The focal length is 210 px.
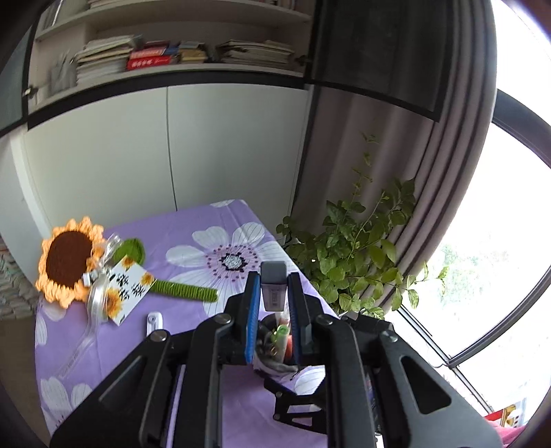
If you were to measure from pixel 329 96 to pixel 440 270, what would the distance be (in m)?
0.813

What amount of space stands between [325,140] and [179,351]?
35.62 inches

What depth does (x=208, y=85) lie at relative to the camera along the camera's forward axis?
524mm

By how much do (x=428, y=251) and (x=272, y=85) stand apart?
0.786 metres

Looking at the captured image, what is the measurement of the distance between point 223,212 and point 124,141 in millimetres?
390

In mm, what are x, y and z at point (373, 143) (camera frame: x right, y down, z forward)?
(334, -281, 634)

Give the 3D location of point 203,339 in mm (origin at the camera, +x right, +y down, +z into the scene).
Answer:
(-26, 40, 63)

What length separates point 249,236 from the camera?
47.1 centimetres

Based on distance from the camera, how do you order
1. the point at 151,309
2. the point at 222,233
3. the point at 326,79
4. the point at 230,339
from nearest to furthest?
the point at 230,339, the point at 151,309, the point at 222,233, the point at 326,79

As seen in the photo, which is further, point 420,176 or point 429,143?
point 420,176

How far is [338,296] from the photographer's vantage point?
2.147 ft

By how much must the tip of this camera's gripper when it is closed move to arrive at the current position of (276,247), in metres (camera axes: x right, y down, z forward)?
(0.000, 0.014, 0.323)

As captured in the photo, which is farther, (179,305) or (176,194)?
(176,194)

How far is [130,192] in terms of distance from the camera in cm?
57.8

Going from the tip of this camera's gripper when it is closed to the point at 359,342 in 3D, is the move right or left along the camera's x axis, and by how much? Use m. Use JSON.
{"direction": "right", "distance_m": 0.032}

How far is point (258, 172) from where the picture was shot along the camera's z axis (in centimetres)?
83.4

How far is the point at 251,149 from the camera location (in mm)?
755

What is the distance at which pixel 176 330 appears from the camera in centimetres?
27.5

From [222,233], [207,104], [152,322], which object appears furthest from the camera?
[207,104]

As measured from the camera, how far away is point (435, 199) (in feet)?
1.666

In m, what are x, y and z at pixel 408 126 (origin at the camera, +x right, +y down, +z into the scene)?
(0.421, -0.312, 0.524)

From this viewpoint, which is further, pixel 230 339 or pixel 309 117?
pixel 309 117

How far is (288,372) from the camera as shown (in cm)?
17.7

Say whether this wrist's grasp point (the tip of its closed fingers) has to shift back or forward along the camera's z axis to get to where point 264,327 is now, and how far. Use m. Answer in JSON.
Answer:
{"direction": "forward", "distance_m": 0.075}

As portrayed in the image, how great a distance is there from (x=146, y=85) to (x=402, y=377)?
0.722 metres

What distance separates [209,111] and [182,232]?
0.401 meters

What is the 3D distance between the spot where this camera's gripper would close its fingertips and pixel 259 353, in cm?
11.2
